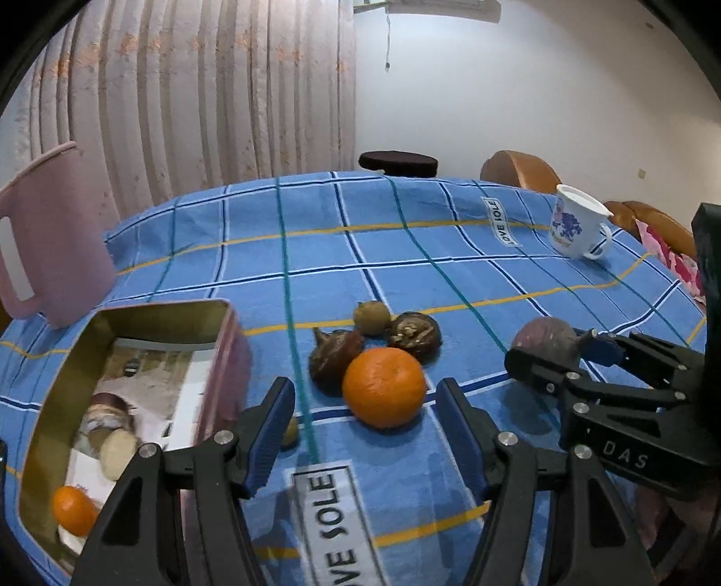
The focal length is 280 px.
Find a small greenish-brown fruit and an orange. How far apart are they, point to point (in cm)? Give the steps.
Small greenish-brown fruit: pixel (371, 317), depth: about 20.2 cm
Orange: pixel (384, 386), depth: about 13.9 cm
Offset in the image plane: about 3.5 cm
Depth offset = 20.2 - 13.9 = 6.3 cm
Distance = sqrt(offset in the image plane^2 + depth offset^2) = sqrt(3.5^2 + 6.3^2) = 7.2 cm
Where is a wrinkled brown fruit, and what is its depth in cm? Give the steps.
Pixel: (413, 335)
Opposite edges: (392, 322), (440, 346)
Apparent size = sqrt((440 - 392)^2 + (346 - 322)^2) = 54 px
Physical size: about 3.8 cm
Depth = focal length * physical size / apparent size = 280 * 3.8 / 54 = 19.7 cm
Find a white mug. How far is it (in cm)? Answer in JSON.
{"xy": [575, 223], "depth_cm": 30.8}
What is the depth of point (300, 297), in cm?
24.2
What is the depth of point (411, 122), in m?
2.03
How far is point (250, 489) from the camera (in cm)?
6.1
